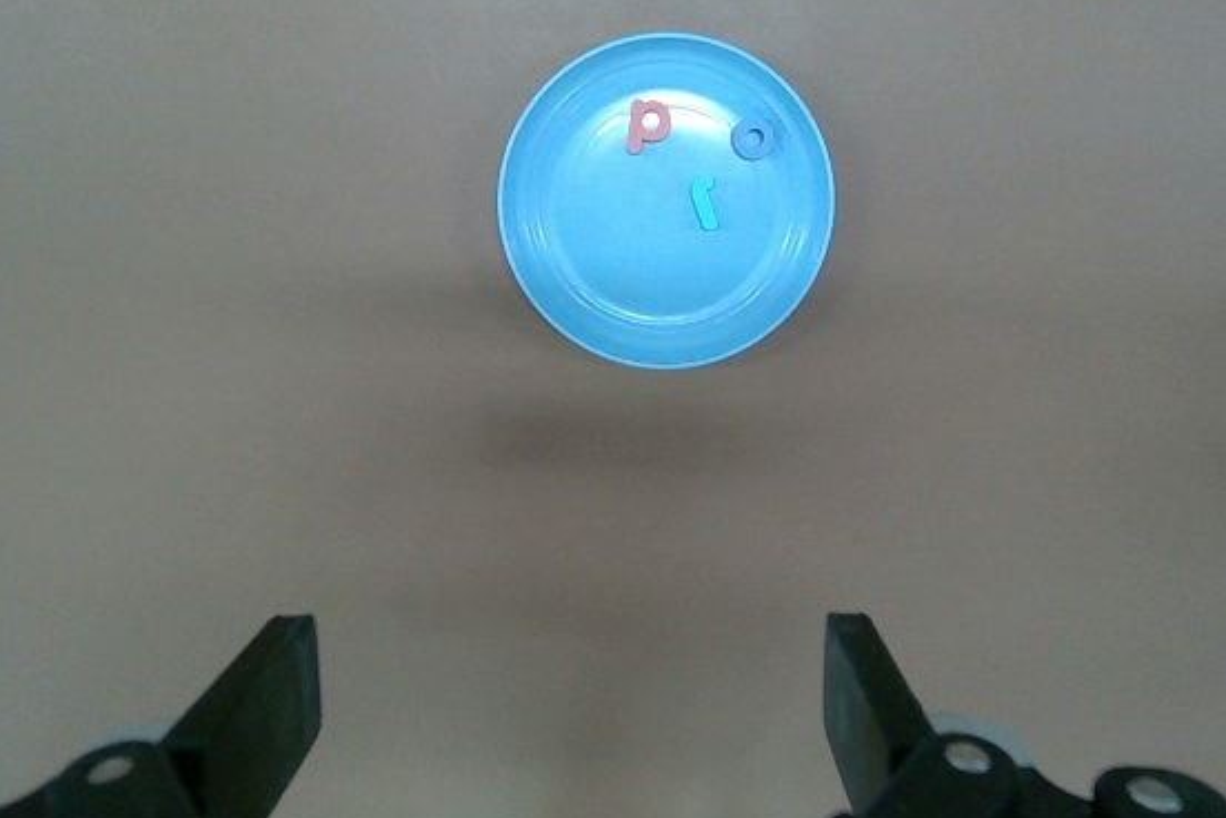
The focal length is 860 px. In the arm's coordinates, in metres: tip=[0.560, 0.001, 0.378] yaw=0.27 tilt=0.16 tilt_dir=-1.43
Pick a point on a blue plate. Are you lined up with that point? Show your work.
Blue plate: at (669, 176)
Where the gripper would land: (623, 259)
Error right in the picture ~ 0.029 m
Error up in the picture ~ 0.050 m
Picture right, in the arm's axes = (cos(yaw), sin(yaw)) = (cos(0.27), sin(0.27)) = (0.964, 0.267)
Picture up, in the arm's axes = (-sin(yaw), cos(yaw)) = (-0.267, 0.964)
Move = error right * picture right + error up * picture up = 0.029 * (0.964, 0.267) + 0.050 * (-0.267, 0.964) = (0.015, 0.056) m
Goal = tip + move = (0.560, 0.001) + (0.015, 0.056) = (0.575, 0.057) m
Length of the move = sqrt(0.015**2 + 0.056**2) = 0.058 m
Lined up (within 0.02 m)? 0.058 >= 0.02, so no
